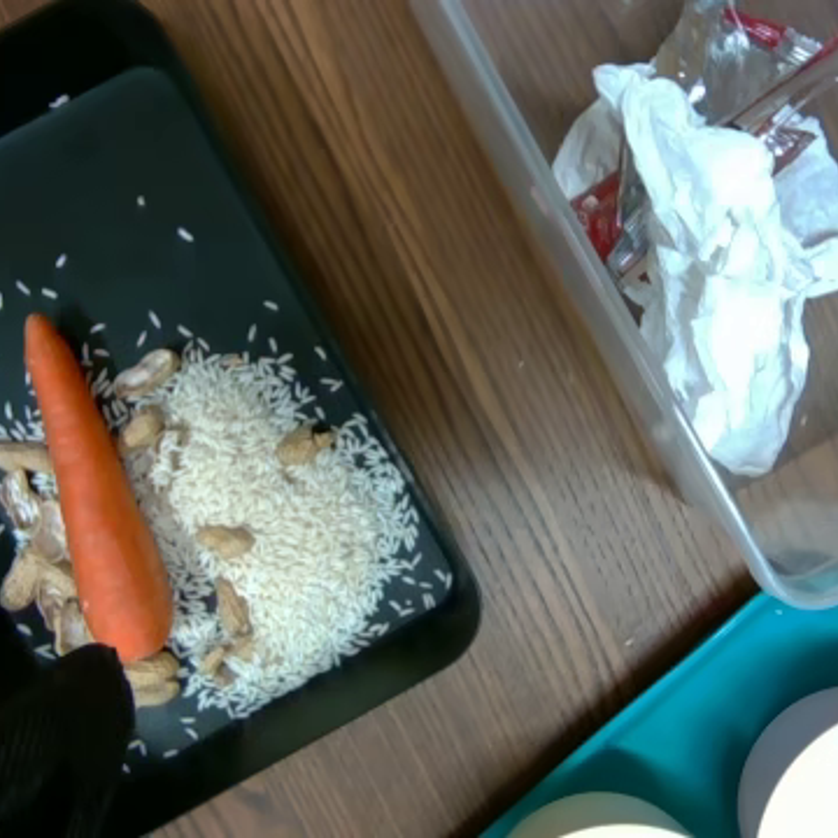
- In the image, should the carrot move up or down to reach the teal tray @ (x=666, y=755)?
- down
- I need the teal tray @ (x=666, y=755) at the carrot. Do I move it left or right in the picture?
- left
